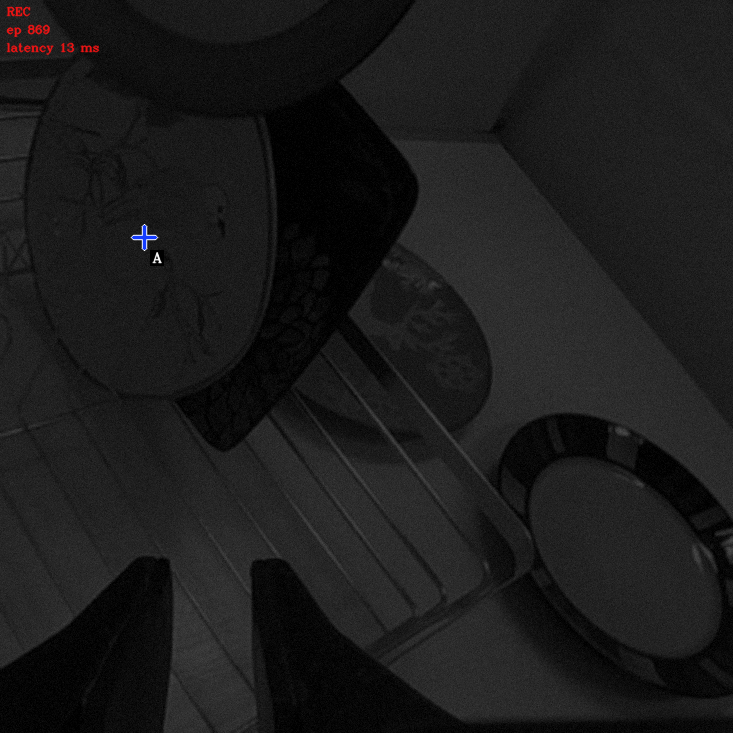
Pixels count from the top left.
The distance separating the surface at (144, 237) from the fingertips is 36.7 centimetres.
